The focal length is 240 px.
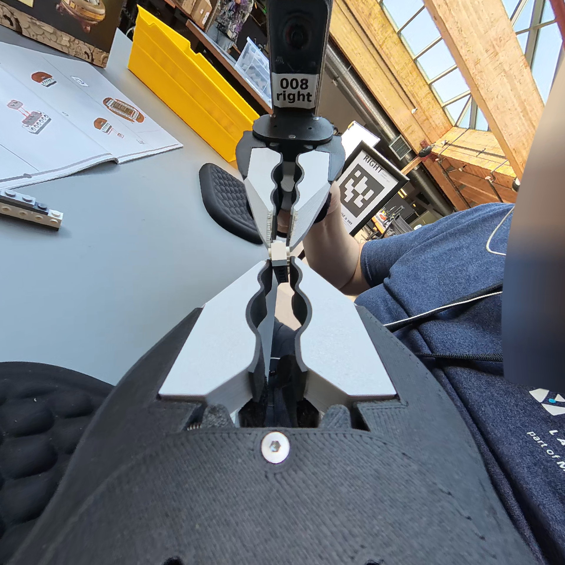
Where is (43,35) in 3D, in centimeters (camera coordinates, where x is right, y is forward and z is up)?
(-33.0, 32.7, 34.1)

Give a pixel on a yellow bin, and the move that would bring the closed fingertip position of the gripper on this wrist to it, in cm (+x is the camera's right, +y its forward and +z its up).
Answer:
(189,88), offset (-19.4, 34.4, 39.1)

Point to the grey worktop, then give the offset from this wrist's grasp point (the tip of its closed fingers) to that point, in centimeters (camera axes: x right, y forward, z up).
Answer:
[122, 259], offset (-14.4, 6.1, 0.6)

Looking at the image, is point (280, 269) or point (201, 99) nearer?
point (280, 269)

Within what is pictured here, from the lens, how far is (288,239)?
15.2cm

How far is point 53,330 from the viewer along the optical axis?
0.149 meters

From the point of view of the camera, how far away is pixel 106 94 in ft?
1.215

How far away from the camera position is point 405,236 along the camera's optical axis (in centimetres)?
40.8

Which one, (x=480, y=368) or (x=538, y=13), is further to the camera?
(x=538, y=13)

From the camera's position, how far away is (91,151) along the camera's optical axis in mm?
257

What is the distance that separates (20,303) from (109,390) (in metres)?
0.080

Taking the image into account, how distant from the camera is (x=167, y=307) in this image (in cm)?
21.6

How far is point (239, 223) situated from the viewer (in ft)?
1.234

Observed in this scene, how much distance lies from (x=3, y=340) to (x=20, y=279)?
43 mm

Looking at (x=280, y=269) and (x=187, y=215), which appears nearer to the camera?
(x=280, y=269)

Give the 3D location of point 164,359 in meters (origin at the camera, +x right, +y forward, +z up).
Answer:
(-0.037, 0.074, -0.024)

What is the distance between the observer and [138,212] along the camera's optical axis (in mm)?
263

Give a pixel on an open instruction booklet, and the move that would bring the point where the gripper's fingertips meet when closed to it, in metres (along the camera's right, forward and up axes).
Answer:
(76, 122), offset (-0.241, 0.125, 0.173)

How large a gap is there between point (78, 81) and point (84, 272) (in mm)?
349

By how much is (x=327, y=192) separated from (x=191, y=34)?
498.2 centimetres

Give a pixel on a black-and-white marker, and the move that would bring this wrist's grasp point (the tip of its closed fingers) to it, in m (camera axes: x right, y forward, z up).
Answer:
(362, 189), offset (0.323, 0.803, 0.360)
